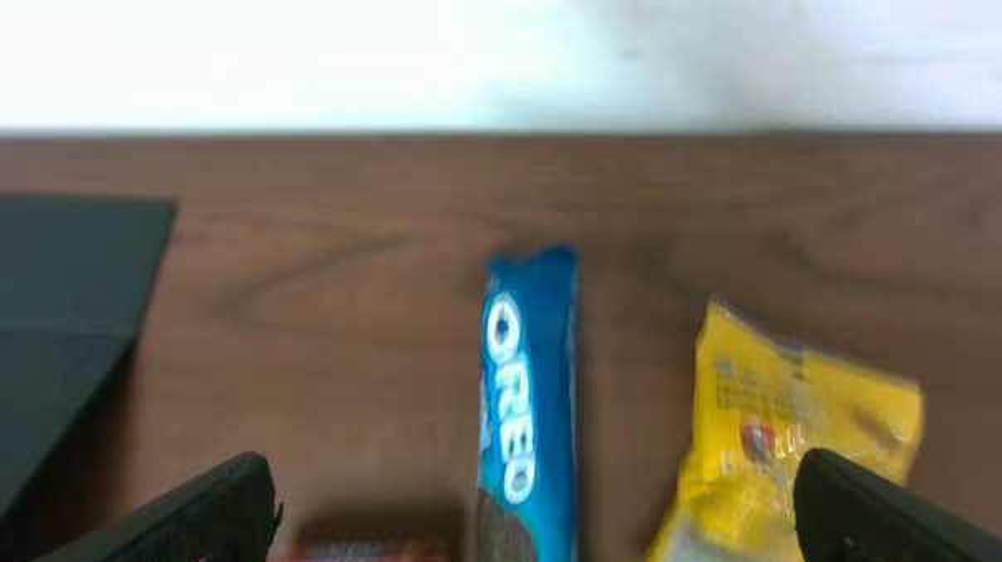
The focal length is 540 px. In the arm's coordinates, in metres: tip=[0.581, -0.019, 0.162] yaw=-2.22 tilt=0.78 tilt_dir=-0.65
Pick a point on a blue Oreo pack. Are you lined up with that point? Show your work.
Blue Oreo pack: at (528, 506)
Spot straight below the gripper: (524, 494)
Gap right in the picture ≈ 0.002 m
Gap up in the picture ≈ -0.004 m
Picture right, in the arm's axes = (cos(yaw), sin(yaw)) = (cos(-2.22), sin(-2.22)) = (-0.605, -0.797)
Picture up, in the arm's axes = (-sin(yaw), cos(yaw)) = (0.797, -0.605)
Move = gap right × picture right + gap up × picture up = 0.002 × (-0.605, -0.797) + (-0.004) × (0.797, -0.605) = (-0.004, 0.001) m
New position = tip + move = (0.581, -0.019) + (-0.004, 0.001) = (0.577, -0.018) m
Length of the move = √((-0.004)² + 0.001²) = 0.004 m
Lined up (within 0.02 m)? 0.004 < 0.02, so yes
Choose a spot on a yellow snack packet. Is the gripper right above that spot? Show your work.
Yellow snack packet: at (790, 400)
Spot straight below the gripper: (524, 494)
Gap right in the picture ≈ 0.118 m
Gap up in the picture ≈ 0.041 m
Picture right, in the arm's axes = (cos(yaw), sin(yaw)) = (cos(-2.22), sin(-2.22)) = (-0.605, -0.797)
Picture up, in the arm's axes = (-sin(yaw), cos(yaw)) = (0.797, -0.605)
Move = gap right × picture right + gap up × picture up = 0.118 × (-0.605, -0.797) + 0.041 × (0.797, -0.605) = (-0.039, -0.119) m
New position = tip + move = (0.581, -0.019) + (-0.039, -0.119) = (0.542, -0.138) m
Length of the move = √((-0.039)² + (-0.119)²) = 0.125 m
Lined up (within 0.02 m)? 0.125 ≥ 0.02, so no
